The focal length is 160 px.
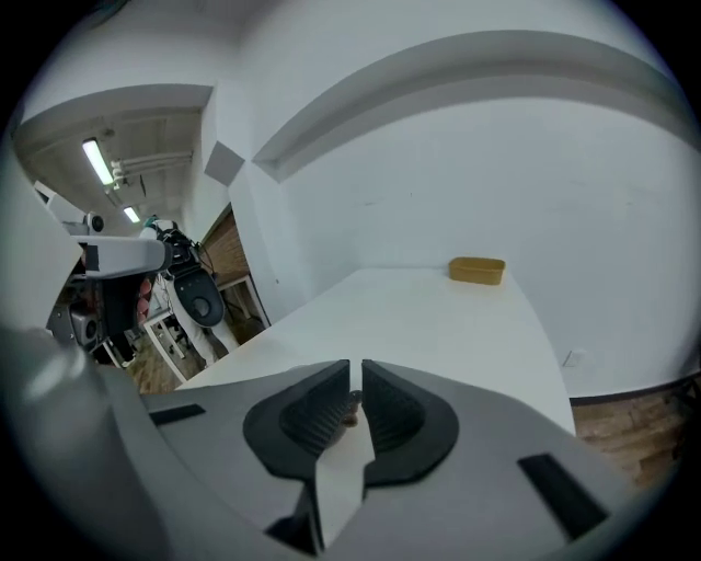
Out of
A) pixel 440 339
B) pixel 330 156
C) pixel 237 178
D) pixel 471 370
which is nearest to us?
pixel 471 370

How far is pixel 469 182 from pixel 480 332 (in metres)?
0.48

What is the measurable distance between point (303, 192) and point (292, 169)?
175 mm

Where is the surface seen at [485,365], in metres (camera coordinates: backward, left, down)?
(-0.204, -0.215, 0.141)

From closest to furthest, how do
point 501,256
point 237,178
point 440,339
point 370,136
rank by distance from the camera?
point 440,339, point 501,256, point 370,136, point 237,178

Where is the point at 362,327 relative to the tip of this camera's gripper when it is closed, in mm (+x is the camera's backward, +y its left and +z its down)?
(-272, -30, 62)

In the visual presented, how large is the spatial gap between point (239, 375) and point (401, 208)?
2.381 feet

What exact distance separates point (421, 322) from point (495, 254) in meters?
0.41

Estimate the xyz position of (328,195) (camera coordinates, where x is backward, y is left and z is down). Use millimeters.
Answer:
(-777, 122, -417)

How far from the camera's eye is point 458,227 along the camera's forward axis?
511 mm

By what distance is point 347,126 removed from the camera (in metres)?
0.58

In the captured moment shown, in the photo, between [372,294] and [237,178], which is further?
[237,178]

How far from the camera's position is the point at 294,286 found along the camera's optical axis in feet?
3.55

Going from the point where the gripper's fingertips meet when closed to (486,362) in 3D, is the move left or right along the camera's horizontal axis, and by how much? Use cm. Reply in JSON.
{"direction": "right", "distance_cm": 22.7}

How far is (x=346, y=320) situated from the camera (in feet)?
1.36

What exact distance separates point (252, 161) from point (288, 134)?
1.042 ft

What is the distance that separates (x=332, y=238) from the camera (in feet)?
2.82

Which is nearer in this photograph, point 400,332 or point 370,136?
point 400,332

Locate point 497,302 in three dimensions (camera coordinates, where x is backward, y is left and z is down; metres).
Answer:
(-0.323, -0.355, 0.060)

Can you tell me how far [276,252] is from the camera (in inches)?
38.67

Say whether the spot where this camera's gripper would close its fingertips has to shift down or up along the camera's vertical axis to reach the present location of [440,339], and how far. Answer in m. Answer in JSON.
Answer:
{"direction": "down", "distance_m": 0.064}

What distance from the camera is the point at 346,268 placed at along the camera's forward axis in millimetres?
877

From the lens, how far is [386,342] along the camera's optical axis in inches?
12.39

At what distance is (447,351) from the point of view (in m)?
0.26

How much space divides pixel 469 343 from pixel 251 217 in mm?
1195

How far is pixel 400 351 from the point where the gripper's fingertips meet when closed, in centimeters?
21.9

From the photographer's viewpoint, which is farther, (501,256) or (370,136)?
(370,136)
